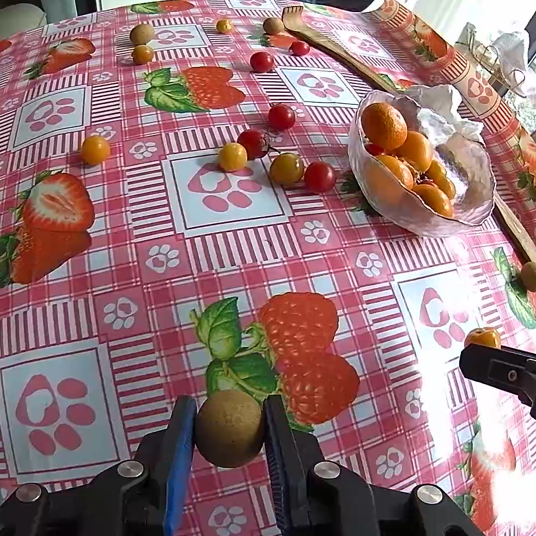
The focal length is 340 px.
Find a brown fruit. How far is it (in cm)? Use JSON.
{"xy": [227, 432], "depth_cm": 10.2}
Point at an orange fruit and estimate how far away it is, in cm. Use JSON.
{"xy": [383, 125], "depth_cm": 18.9}
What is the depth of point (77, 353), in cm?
17.2
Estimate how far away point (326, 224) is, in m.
0.213
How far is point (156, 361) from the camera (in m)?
0.176
